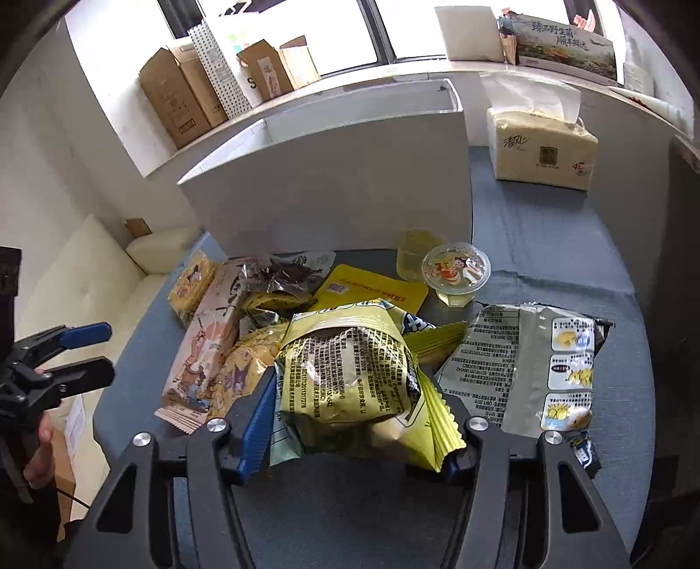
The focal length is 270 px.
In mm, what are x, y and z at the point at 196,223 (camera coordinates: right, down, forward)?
(-504, -266, 782)

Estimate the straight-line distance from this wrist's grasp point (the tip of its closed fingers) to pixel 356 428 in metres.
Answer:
0.039

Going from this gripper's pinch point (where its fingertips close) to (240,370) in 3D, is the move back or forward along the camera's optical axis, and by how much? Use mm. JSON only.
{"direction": "forward", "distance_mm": 33}

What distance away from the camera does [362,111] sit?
11.86 inches

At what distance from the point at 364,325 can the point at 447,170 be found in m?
0.130

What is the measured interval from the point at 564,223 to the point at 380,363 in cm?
25.0

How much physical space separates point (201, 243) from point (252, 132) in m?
0.192

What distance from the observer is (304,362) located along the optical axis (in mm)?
109

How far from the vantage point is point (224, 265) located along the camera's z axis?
0.874ft

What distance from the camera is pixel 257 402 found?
0.089 m

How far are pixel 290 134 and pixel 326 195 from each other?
236mm

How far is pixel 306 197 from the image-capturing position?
0.216 metres

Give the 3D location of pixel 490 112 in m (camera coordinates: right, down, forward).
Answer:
(0.178, -0.232, 0.232)

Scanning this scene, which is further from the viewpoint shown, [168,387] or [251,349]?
[168,387]

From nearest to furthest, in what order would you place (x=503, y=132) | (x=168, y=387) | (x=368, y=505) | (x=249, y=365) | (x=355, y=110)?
1. (x=368, y=505)
2. (x=249, y=365)
3. (x=168, y=387)
4. (x=503, y=132)
5. (x=355, y=110)

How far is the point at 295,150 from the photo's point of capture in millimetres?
180

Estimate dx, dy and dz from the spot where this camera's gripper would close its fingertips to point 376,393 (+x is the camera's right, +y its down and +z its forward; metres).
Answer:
(0.010, -0.003, -0.036)

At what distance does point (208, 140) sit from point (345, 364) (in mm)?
650

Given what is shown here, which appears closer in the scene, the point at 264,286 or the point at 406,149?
the point at 406,149

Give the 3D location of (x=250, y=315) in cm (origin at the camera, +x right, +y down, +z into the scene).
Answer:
(-7.3, 1.0, 19.9)

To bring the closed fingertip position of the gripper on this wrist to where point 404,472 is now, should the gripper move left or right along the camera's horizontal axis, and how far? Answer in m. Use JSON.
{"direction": "right", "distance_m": 0.032}

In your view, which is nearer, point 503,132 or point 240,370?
point 240,370

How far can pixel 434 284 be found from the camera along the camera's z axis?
167 mm

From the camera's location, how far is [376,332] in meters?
0.110

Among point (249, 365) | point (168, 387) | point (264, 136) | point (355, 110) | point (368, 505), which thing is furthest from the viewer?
point (264, 136)

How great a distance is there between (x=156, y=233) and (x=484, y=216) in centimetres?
118.9

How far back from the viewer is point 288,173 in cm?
19.9
